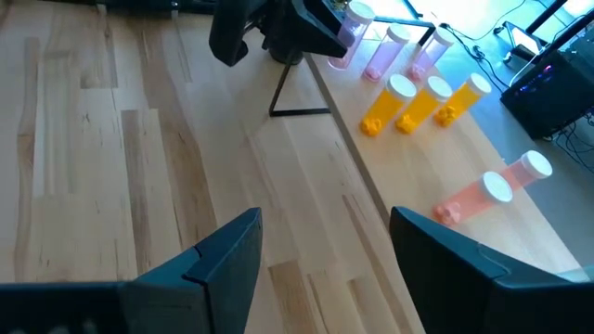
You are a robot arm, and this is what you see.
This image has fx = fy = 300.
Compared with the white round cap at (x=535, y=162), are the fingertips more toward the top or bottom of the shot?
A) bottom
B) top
A
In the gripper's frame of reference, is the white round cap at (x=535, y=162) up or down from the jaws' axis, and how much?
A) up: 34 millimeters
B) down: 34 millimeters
B
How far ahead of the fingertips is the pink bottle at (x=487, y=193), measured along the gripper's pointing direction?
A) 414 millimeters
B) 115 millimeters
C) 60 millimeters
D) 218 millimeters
B
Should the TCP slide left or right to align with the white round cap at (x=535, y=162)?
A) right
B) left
A
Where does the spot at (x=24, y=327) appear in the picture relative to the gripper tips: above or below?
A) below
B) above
A
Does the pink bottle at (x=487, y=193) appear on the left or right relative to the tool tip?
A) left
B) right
B
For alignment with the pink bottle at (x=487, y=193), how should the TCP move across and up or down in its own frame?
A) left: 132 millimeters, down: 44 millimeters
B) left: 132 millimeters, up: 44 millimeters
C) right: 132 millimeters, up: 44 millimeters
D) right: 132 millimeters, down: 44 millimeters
D
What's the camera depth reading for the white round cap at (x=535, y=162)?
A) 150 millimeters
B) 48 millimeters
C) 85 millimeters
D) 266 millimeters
D
